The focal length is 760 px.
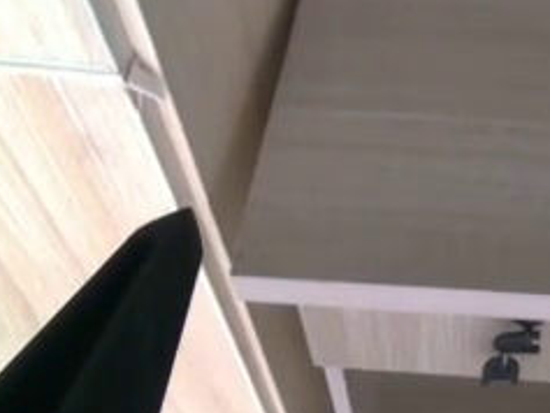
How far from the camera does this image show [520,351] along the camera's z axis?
436mm

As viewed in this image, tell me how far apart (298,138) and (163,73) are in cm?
11.3

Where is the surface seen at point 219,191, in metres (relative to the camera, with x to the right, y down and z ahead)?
(-0.034, -0.008, 0.491)

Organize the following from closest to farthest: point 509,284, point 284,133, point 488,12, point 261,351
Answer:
1. point 509,284
2. point 284,133
3. point 488,12
4. point 261,351

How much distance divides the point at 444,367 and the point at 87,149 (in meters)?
0.26

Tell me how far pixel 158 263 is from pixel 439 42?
0.45 meters

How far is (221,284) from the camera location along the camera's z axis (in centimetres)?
53.3

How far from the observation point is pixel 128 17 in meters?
0.37

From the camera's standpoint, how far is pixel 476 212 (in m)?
0.43

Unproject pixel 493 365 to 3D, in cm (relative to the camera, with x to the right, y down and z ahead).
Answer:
(13.2, 9.8, 45.3)

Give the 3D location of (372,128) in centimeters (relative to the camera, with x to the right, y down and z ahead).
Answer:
(6.1, -4.8, 48.5)

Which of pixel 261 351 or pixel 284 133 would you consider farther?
pixel 261 351

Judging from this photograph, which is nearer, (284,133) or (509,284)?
(509,284)

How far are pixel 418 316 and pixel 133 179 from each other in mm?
182

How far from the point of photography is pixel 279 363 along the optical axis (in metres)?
0.67

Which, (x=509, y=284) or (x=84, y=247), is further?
(x=84, y=247)

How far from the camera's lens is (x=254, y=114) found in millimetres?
540

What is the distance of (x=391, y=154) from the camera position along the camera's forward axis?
0.47 m

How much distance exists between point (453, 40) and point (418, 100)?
0.209 ft

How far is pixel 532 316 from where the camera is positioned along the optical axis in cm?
40.8

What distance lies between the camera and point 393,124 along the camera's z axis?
48.6cm

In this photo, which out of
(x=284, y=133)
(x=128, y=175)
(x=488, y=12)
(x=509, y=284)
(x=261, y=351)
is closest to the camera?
(x=509, y=284)

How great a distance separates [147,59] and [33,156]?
0.333 feet
